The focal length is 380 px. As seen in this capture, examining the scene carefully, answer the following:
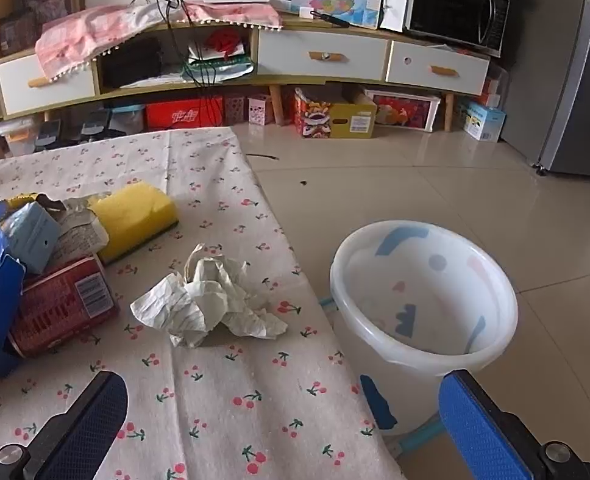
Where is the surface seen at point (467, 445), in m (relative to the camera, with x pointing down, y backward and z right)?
(0.053, -0.081, 0.046)

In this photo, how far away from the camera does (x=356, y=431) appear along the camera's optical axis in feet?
0.70

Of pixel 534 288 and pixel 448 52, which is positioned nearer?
pixel 534 288

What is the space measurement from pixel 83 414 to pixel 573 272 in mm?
1186

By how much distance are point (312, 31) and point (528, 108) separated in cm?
98.4

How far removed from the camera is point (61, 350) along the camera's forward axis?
235 mm

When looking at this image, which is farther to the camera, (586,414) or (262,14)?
(262,14)

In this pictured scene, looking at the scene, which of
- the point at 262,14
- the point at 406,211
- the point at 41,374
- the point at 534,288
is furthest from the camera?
the point at 262,14

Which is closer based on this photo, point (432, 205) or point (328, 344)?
point (328, 344)

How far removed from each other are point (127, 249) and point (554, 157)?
1.61 m

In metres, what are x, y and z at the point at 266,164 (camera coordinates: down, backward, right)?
(-0.232, -1.143, -0.088)

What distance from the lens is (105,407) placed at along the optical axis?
86mm

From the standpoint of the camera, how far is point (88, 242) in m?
0.28

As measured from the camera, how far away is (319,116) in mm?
1283

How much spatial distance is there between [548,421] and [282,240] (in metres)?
0.62

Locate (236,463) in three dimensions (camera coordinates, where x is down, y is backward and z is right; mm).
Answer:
(128, -188, -33)

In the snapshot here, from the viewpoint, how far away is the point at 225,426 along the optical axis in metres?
0.21

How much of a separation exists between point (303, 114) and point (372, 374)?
111.3 centimetres

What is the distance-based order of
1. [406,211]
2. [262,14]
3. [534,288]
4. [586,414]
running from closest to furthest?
[586,414], [534,288], [406,211], [262,14]

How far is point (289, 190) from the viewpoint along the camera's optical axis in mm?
1037

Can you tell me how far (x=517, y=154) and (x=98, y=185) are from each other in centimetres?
171.6

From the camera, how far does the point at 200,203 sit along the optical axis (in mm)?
389

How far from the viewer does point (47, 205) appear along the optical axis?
27.9cm
